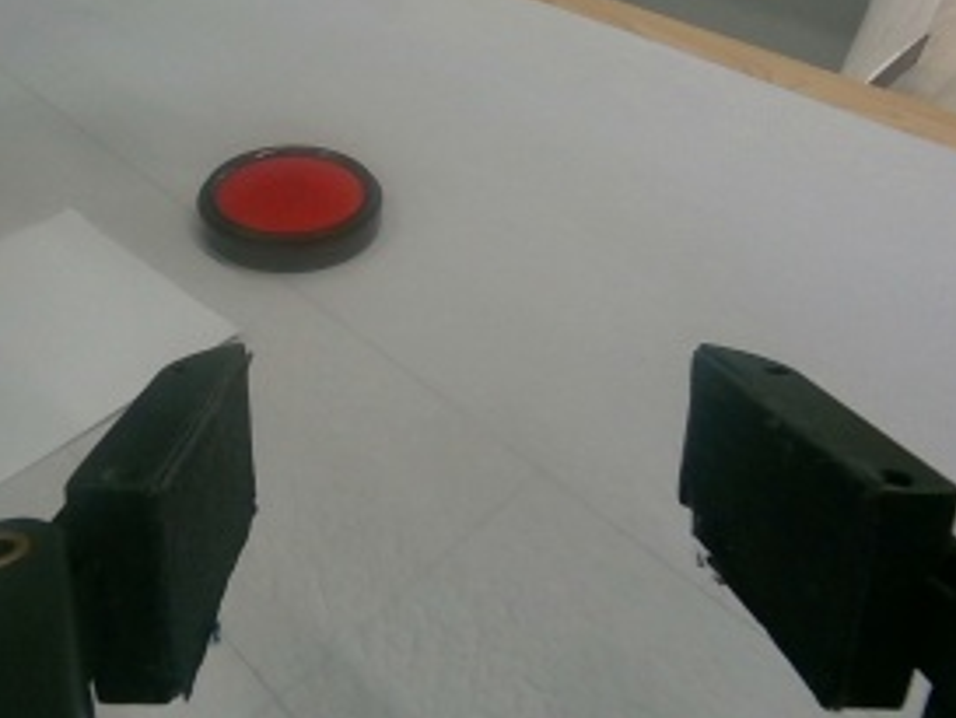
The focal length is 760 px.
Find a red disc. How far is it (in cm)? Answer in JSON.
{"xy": [285, 194], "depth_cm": 28.6}
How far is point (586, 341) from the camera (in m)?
0.250
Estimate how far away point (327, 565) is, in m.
0.188
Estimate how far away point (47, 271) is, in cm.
26.6
